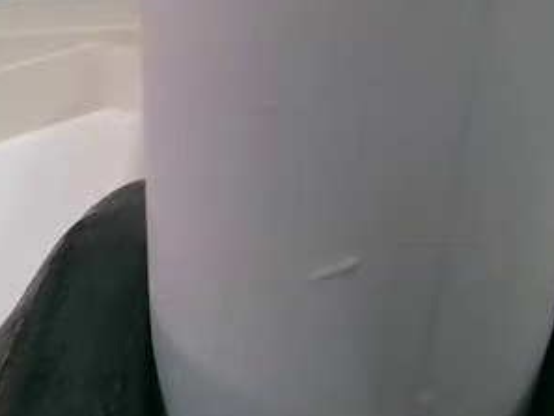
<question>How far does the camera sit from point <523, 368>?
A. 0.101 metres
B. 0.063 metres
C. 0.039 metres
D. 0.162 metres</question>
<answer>B. 0.063 metres</answer>
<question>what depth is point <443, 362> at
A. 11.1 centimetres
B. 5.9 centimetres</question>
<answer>B. 5.9 centimetres</answer>
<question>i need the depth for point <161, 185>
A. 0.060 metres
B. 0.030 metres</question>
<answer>A. 0.060 metres</answer>
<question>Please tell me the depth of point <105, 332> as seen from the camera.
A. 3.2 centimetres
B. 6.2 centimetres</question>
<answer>B. 6.2 centimetres</answer>
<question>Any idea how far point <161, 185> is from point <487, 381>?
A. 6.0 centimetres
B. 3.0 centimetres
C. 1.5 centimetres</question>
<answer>B. 3.0 centimetres</answer>
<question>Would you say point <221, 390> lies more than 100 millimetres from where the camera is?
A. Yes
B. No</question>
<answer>B. No</answer>
